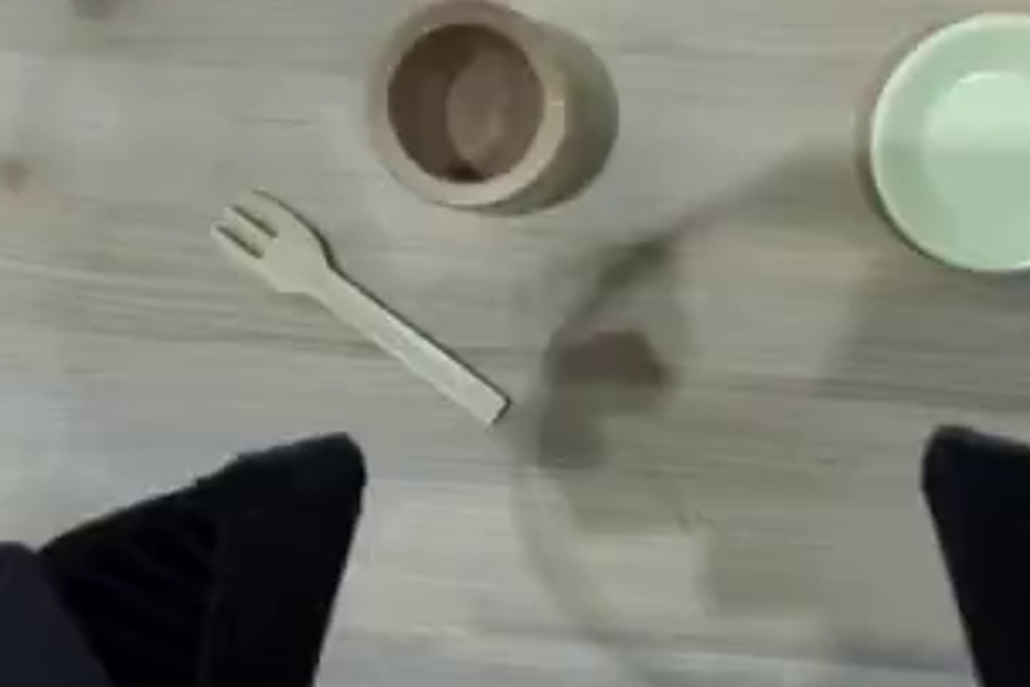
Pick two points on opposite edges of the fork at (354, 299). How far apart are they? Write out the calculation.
Physical size ≈ 11.6 cm
Opposite edges: (225, 207), (507, 409)
Size in the image = √((507 − 225)² + (409 − 207)²) = 347 px
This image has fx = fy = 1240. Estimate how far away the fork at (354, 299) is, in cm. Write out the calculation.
Distance = focal length × physical size ÷ size in the image = 1240 × 11.6 ÷ 347 = 41.5 cm
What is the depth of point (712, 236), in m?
0.407
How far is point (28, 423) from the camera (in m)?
0.424
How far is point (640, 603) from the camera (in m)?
0.418
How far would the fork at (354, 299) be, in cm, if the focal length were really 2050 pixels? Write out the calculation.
Distance = focal length × physical size ÷ size in the image = 2050 × 11.6 ÷ 347 = 68.5 cm
